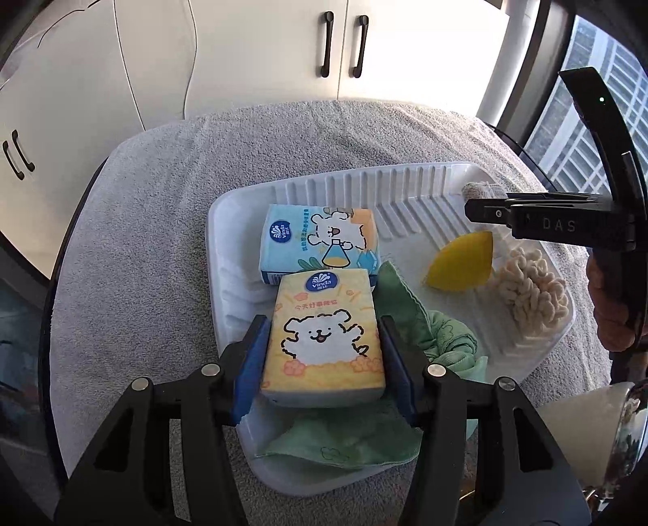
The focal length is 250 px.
[request] What would the coordinates of the yellow tissue pack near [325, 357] be in the camera's reference frame (x right, y down, z forward), in cm?
[reply] 0.2, 4.0, 9.7
